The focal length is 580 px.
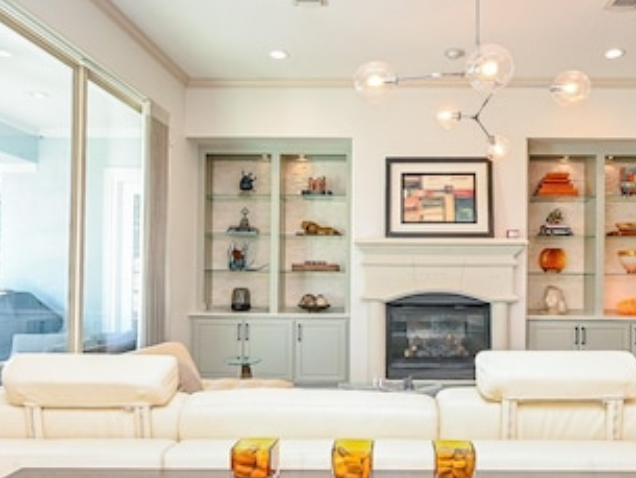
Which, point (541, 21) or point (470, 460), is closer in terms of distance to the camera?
point (470, 460)

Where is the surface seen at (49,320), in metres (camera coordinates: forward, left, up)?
(4.03, 1.72, -0.55)

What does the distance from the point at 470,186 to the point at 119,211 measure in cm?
313

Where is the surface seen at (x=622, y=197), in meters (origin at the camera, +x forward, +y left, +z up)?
(5.83, -3.21, 0.43)

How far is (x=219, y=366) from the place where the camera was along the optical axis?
19.4ft

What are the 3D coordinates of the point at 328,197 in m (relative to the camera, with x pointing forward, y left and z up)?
(6.25, -0.15, 0.42)

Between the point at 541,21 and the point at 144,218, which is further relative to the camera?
the point at 144,218

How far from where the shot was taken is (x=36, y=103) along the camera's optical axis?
4.00 m

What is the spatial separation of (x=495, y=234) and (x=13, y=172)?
396 cm

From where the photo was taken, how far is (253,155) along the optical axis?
6459 mm

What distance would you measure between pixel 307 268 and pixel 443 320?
1.49 m

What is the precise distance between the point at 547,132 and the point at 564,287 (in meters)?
1.60

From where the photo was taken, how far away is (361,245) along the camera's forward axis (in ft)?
18.2

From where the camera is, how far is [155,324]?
522 centimetres

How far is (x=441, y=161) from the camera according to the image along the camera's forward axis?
5652mm

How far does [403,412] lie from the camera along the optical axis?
1742 millimetres

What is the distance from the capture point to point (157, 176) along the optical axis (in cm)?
539

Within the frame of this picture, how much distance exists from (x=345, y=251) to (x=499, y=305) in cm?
171

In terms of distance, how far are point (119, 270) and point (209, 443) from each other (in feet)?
11.3

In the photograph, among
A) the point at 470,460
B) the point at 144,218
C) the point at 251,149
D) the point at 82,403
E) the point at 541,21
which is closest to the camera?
the point at 470,460

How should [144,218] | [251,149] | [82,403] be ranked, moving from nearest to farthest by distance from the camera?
[82,403], [144,218], [251,149]

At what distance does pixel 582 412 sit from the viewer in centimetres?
169
